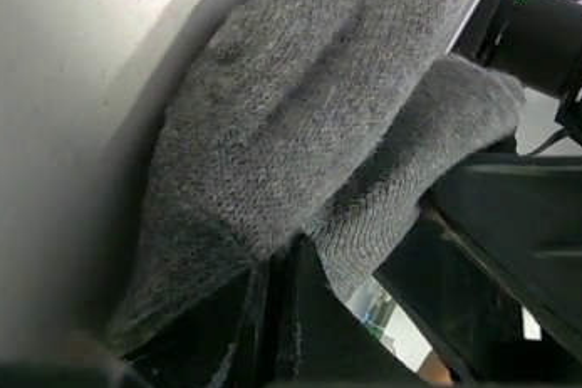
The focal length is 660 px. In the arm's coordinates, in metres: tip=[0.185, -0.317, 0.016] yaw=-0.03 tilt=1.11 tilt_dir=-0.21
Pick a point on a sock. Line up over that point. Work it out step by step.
Sock: pixel (299, 86)
Spot straight below the gripper: (283, 248)
Error right in the image ≈ 0.007 m
Error up in the image ≈ 0.052 m
Image right, in the arm's axes = (cos(yaw), sin(yaw)) = (cos(-0.03), sin(-0.03)) = (1.000, -0.030)
Image up, in the arm's axes = (-sin(yaw), cos(yaw)) = (0.030, 1.000)
Move = error right × image right + error up × image up = 0.007 × (1.000, -0.030) + 0.052 × (0.030, 1.000) = (0.009, 0.052) m
Target = tip + move = (0.185, -0.317) + (0.009, 0.052) = (0.194, -0.265) m
Distance to move = √(0.009² + 0.052²) = 0.053 m
Lined up to begin with (within 0.02 m)? 0.053 ≥ 0.02, so no
